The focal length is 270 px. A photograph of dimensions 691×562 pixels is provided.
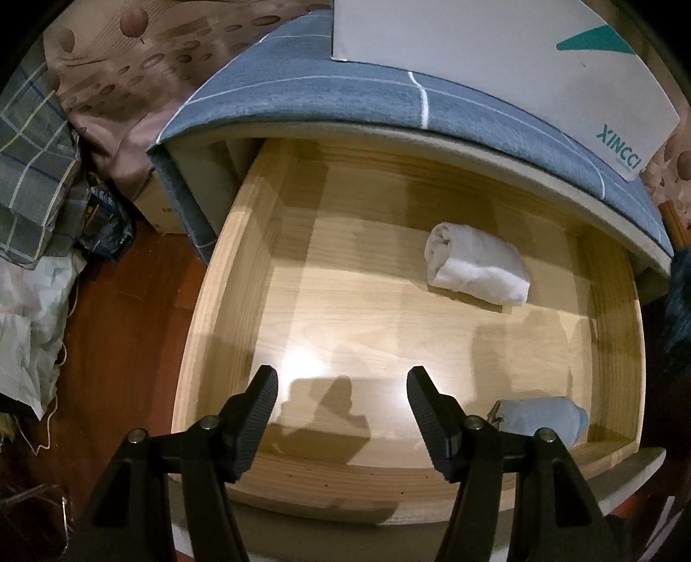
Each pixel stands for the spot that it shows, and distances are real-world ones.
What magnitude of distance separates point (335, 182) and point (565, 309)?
29.5 centimetres

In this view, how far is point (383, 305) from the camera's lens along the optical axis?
21.5 centimetres

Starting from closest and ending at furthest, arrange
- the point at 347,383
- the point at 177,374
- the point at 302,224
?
the point at 347,383 → the point at 302,224 → the point at 177,374

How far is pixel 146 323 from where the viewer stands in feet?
1.69

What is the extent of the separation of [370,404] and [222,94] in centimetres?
22.3

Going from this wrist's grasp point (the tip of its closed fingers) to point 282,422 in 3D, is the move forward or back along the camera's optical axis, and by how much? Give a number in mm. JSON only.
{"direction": "forward", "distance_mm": 49}

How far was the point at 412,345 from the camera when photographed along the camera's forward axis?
205mm

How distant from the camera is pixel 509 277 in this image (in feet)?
0.59

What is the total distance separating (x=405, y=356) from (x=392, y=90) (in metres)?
0.18

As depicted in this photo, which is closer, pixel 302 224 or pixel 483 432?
pixel 483 432

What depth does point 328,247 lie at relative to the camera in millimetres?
228

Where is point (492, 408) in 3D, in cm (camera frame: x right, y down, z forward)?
(13.1, 9.6, 18.9)

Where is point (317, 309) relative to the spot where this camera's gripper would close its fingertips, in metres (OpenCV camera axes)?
(-0.019, -0.025, 0.079)

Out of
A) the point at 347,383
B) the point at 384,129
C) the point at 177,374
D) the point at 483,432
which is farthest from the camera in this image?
the point at 177,374

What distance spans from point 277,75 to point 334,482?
232mm

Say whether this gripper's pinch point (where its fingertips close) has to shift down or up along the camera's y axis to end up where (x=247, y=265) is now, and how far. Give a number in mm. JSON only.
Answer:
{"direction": "up", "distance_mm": 56}

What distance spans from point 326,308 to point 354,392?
0.226 feet

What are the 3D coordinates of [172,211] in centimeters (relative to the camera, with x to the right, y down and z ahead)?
(-38.2, -19.4, 49.0)

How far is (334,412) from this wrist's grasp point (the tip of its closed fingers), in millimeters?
75

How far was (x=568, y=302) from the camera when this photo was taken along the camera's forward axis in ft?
0.74

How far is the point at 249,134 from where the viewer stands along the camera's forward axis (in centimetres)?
10.1

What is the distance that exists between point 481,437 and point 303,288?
17.5 cm

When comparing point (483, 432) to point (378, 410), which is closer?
point (483, 432)

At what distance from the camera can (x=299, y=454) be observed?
0.17 m

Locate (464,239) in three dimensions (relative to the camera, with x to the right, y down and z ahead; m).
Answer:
(0.095, -0.044, 0.186)

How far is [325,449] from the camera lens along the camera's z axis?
0.18 metres

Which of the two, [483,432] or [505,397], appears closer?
[483,432]
